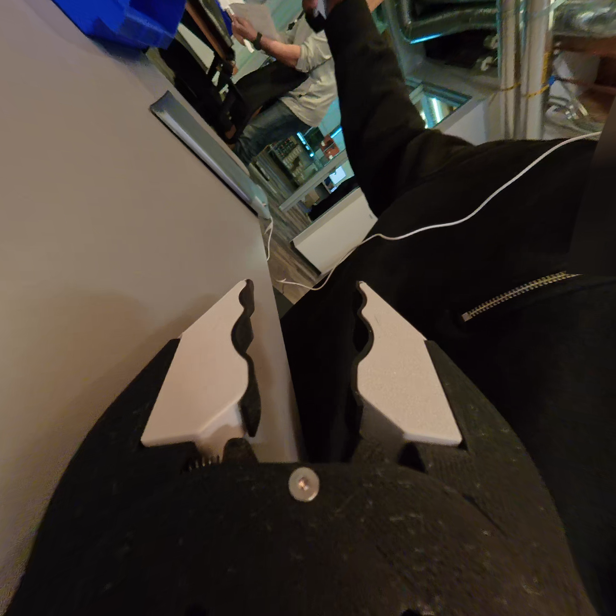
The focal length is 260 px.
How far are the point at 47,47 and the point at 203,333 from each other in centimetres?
30.9

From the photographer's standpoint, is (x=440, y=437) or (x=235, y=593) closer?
(x=235, y=593)

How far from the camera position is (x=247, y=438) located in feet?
0.52

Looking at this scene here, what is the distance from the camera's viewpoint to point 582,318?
16.7 cm

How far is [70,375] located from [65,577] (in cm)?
8.7

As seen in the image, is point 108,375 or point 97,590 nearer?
point 97,590

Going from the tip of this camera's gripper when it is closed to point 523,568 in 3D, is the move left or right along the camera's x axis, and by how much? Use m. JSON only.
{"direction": "right", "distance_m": 0.034}

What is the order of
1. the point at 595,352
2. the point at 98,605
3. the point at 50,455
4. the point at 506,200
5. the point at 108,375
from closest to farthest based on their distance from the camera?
1. the point at 98,605
2. the point at 50,455
3. the point at 108,375
4. the point at 595,352
5. the point at 506,200

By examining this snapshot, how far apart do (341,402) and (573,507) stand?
136 millimetres

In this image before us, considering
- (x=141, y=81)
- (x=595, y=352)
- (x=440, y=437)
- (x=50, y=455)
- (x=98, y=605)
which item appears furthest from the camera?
(x=141, y=81)

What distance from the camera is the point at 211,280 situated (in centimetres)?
22.5

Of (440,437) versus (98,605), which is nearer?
(98,605)

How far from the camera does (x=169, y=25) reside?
39.9 cm

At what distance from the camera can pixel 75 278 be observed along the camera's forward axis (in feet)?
0.42

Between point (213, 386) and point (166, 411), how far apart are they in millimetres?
13

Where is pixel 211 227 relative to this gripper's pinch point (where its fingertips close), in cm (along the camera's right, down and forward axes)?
(-10.4, -7.2, 12.5)

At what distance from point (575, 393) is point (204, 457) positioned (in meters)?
0.20

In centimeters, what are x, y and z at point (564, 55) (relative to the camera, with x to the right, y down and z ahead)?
(214.9, -211.9, 216.8)

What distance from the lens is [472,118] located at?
2.58 m

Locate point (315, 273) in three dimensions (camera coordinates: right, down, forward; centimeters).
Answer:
(11.0, -48.4, 362.9)

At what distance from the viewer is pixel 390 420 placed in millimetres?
65

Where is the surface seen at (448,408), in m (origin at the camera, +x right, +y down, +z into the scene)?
(0.037, 0.027, 0.069)

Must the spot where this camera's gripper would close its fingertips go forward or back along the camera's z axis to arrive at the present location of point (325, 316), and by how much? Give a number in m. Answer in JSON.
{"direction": "forward", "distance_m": 0.113}

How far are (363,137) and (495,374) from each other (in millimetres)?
426

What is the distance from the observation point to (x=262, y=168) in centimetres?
444.8

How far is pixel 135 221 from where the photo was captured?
0.19 m

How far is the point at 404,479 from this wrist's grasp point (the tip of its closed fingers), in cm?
11.4
